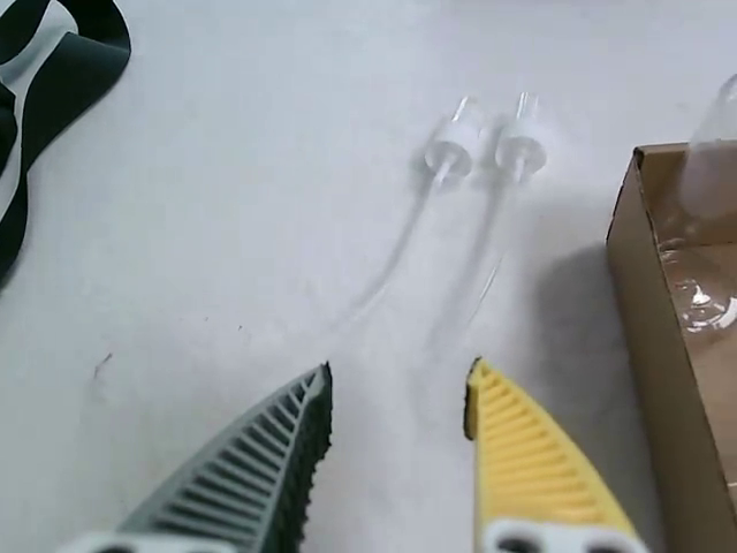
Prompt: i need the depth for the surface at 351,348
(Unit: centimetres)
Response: 22.1 cm from the camera.

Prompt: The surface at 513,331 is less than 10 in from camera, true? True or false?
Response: true

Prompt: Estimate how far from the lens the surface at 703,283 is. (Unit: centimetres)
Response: The depth is 20.9 cm.

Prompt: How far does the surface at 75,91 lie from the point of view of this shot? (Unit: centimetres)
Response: It's about 33.9 cm away.

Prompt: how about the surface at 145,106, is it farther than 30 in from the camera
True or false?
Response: false

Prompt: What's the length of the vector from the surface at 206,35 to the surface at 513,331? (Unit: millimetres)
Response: 320 mm or so.

